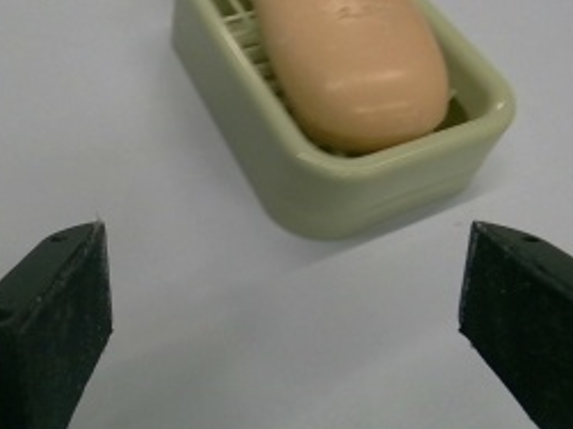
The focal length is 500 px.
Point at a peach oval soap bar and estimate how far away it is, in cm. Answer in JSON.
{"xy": [352, 46], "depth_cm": 15.4}
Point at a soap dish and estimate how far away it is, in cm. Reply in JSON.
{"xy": [327, 195], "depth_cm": 14.9}
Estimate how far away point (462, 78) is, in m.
0.174
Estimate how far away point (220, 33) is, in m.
0.168
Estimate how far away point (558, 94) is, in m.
0.212
